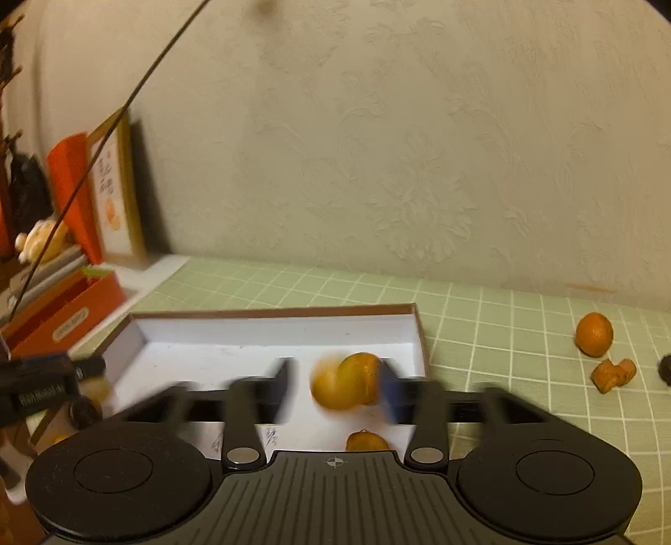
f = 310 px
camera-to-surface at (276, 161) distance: 41.5 cm
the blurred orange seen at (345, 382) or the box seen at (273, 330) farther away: The box
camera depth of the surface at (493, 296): 32.9 cm
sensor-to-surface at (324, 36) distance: 29.1 cm
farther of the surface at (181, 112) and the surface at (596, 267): The surface at (181, 112)
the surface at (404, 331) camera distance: 27.6 cm
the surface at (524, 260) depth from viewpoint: 33.3 cm
